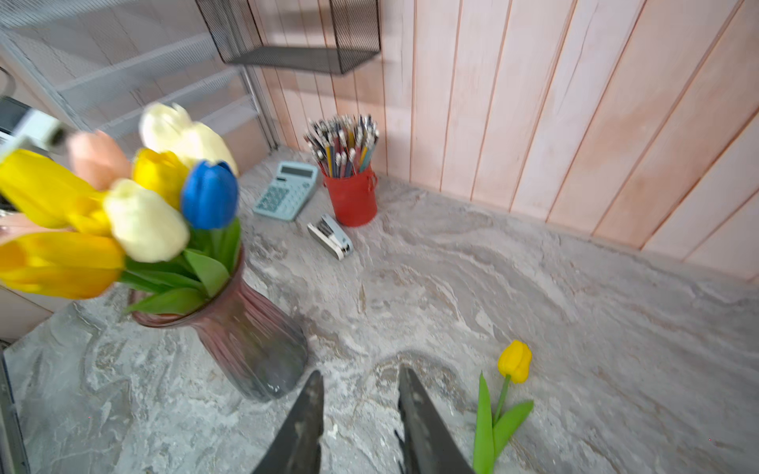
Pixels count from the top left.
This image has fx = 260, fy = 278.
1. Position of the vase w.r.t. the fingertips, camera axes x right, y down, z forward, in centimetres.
(-12.0, 5.3, 18.6)
